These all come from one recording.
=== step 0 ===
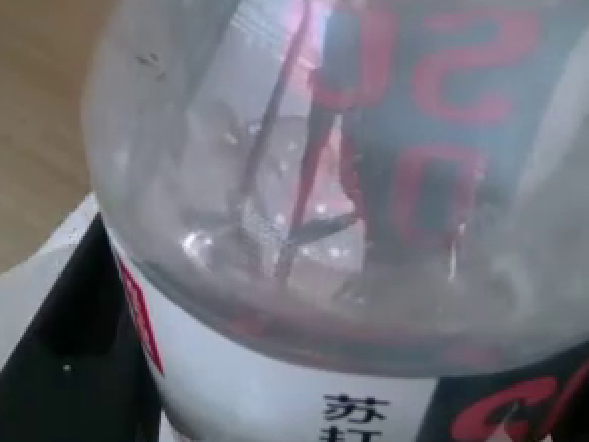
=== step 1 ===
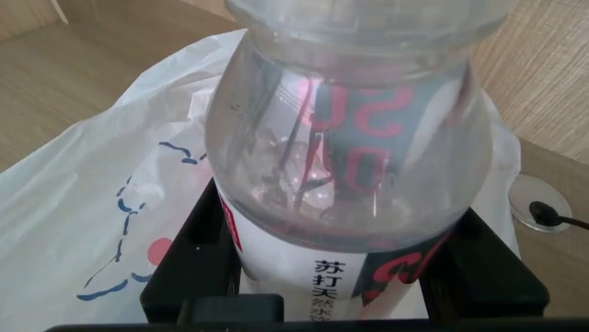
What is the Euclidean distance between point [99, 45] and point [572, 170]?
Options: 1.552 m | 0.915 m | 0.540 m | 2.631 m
0.540 m
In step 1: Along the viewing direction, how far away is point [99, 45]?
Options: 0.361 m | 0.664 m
0.361 m
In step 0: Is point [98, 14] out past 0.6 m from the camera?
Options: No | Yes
No
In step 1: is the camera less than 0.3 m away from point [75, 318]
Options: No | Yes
Yes
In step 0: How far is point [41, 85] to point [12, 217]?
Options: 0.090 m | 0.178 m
0.090 m
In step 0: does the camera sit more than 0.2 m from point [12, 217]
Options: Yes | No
Yes
